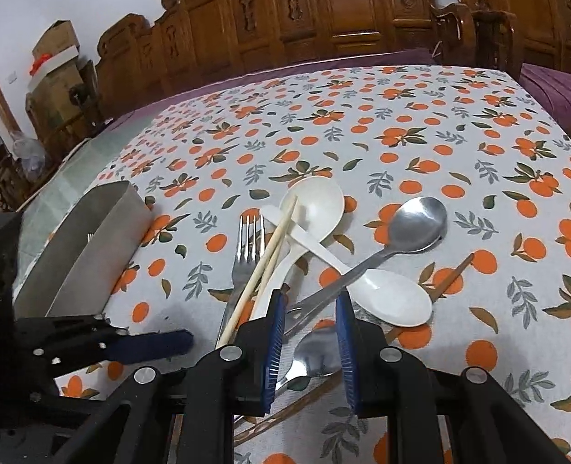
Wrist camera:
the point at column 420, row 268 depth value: 178 mm
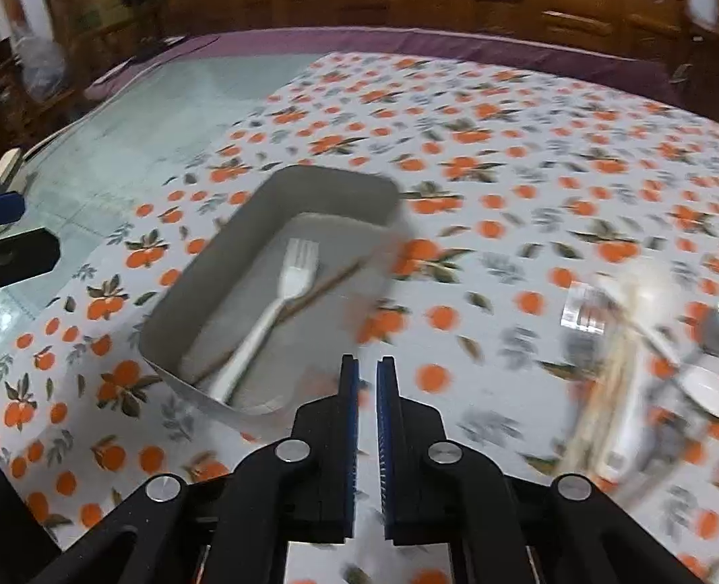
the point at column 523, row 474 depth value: 214 mm
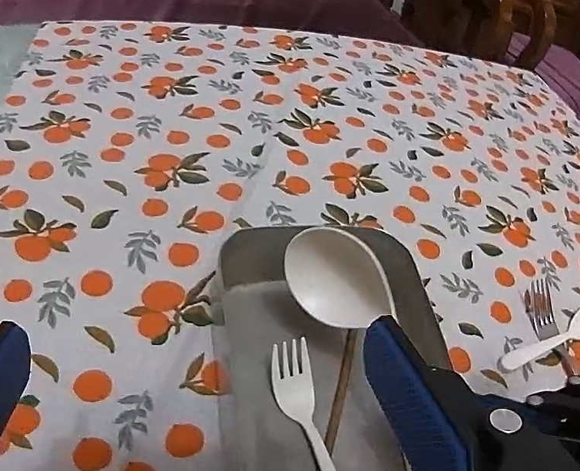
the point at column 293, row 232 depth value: 293 mm
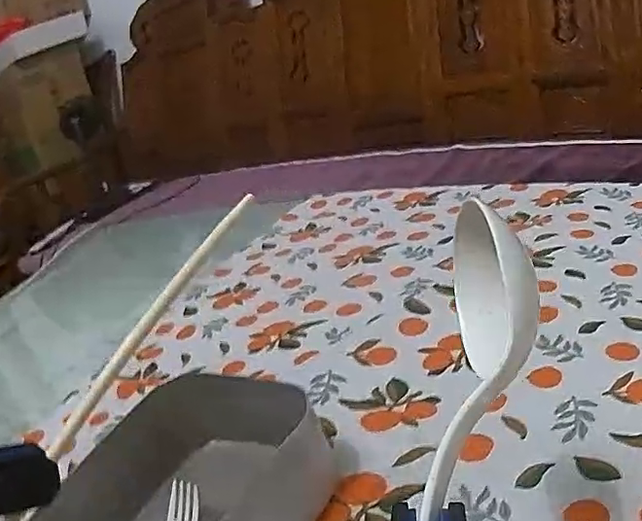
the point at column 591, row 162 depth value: 996 mm
